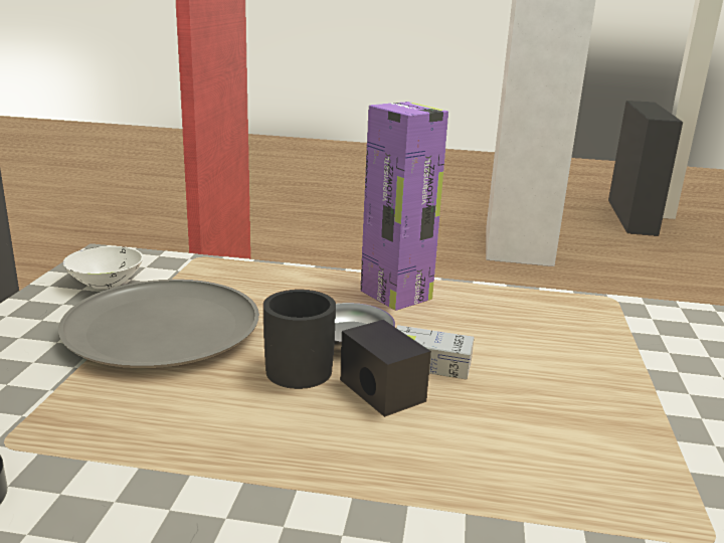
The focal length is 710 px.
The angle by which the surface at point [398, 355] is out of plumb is 88°.
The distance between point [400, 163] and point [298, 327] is 20.6 centimetres.
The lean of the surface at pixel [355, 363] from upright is 0°.
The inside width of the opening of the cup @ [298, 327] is 5.1 centimetres.
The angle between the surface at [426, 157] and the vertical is 0°.
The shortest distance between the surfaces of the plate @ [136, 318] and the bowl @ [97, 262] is 1.0 centimetres.
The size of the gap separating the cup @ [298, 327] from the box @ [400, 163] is 12.5 centimetres.
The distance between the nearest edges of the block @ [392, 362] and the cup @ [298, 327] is 0.7 centimetres.
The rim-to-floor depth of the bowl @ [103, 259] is 2.4 centimetres.
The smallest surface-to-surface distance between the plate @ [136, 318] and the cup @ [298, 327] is 3.1 centimetres.
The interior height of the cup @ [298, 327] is 5.9 centimetres.
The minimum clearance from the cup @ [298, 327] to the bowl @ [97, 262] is 21.0 centimetres.
